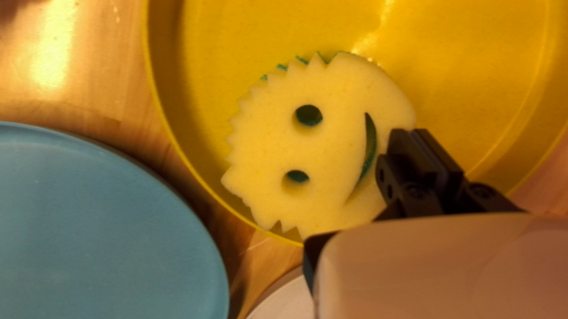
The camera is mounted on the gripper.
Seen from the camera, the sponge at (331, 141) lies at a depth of 15.7 centimetres.
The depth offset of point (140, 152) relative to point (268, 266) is -4.5 centimetres.
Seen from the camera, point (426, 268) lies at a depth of 6.7 centimetres.
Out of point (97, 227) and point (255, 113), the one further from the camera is point (97, 227).
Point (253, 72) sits 18.5 centimetres from the camera.
